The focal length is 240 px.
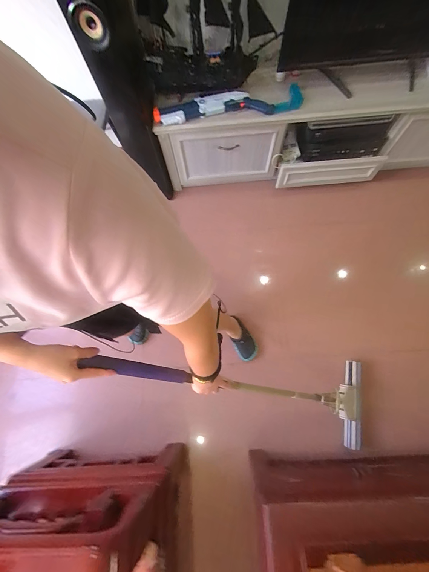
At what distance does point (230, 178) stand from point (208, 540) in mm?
1990

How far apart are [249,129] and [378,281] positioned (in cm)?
109.8

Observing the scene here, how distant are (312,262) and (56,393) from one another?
248.3 centimetres

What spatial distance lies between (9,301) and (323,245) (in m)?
1.58

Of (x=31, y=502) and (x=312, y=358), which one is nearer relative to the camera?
(x=31, y=502)

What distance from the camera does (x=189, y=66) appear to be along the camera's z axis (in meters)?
1.02

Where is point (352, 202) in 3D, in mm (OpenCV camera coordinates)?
(802, -487, 1377)

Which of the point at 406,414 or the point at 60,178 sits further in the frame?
the point at 406,414

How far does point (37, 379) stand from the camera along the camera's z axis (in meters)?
2.13

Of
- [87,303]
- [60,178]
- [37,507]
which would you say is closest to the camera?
[60,178]

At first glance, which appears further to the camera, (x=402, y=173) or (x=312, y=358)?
(x=402, y=173)

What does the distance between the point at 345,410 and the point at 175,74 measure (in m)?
1.67

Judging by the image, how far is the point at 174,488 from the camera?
908mm

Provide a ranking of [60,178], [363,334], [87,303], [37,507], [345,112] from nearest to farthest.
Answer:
1. [60,178]
2. [87,303]
3. [37,507]
4. [345,112]
5. [363,334]

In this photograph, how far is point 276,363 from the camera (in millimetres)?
1266

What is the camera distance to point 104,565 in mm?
544

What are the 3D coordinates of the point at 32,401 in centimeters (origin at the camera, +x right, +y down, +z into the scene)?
(-158.6, 100.6, 206.3)

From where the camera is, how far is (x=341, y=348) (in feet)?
4.80

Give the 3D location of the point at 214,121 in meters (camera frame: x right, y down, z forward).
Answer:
(-0.001, -0.783, 1.130)

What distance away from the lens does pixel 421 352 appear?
1.23m

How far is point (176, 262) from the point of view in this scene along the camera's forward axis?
0.616 ft

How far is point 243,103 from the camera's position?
110.0 cm

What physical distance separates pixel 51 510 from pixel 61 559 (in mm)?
306
